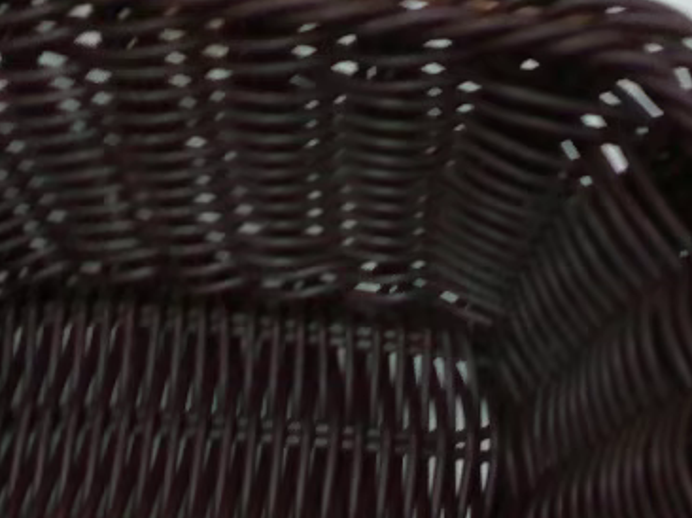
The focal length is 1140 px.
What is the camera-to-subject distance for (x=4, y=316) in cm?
37.3

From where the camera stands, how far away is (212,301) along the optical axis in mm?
377

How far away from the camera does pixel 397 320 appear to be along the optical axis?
380mm

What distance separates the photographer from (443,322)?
14.89 inches

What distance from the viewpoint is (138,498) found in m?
0.35

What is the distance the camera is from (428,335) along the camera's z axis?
37.9cm
